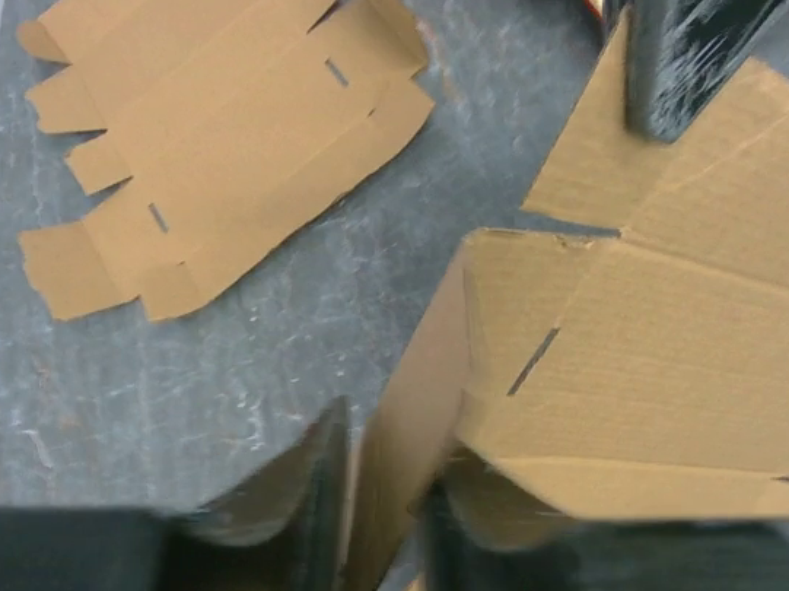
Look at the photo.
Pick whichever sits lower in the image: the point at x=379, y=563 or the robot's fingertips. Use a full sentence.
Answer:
In the image, the point at x=379, y=563 appears lower than the robot's fingertips.
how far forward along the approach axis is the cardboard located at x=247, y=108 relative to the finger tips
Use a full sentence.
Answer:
Moving straight along its axis, the tool tip reaches the level of the cardboard located at x=247, y=108 after 33.4 centimeters.
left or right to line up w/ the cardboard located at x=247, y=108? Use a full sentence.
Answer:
Measured against the claw, the cardboard located at x=247, y=108 lies left.
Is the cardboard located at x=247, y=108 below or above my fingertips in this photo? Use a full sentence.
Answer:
In the photo, the cardboard located at x=247, y=108 is above the fingertips.
